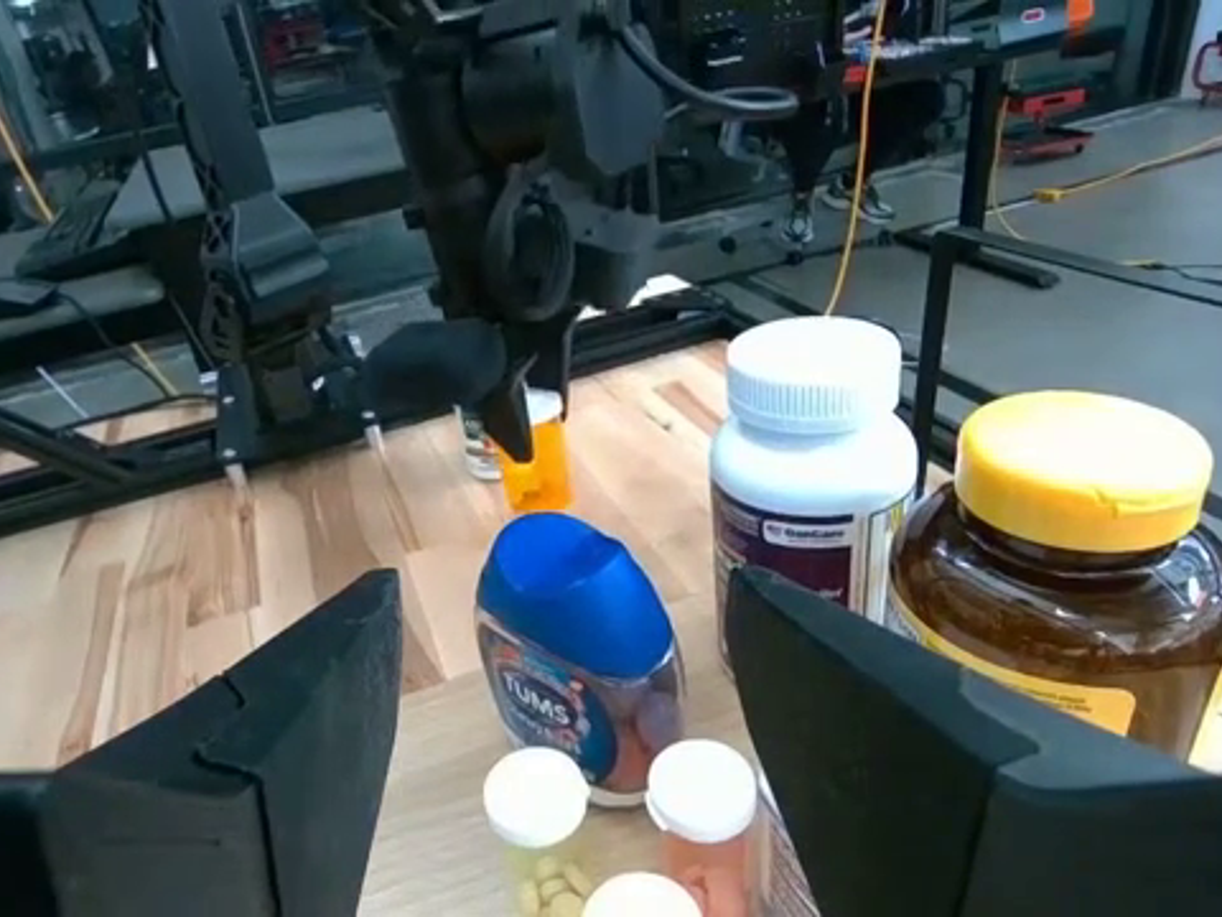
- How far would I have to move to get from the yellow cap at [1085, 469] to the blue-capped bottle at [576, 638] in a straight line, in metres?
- 0.13 m.
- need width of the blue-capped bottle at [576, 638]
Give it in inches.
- 2 in.
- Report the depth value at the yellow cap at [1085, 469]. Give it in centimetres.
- 17 cm.
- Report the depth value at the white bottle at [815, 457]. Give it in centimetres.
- 24 cm.
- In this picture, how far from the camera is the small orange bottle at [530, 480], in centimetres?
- 48 cm.
